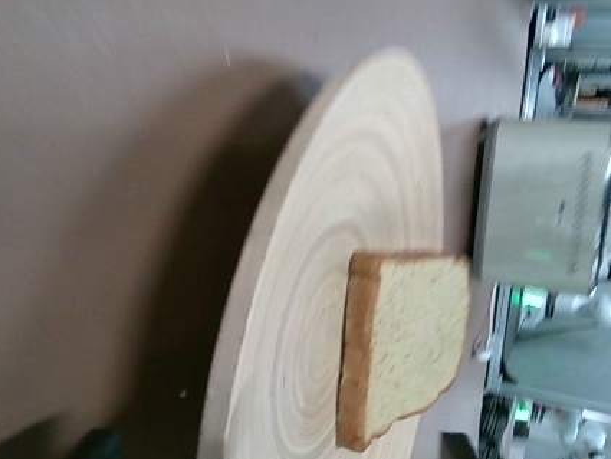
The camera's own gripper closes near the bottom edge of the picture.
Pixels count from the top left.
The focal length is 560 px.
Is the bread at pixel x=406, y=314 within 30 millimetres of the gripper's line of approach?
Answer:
no
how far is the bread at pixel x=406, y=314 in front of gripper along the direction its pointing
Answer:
15.0 centimetres
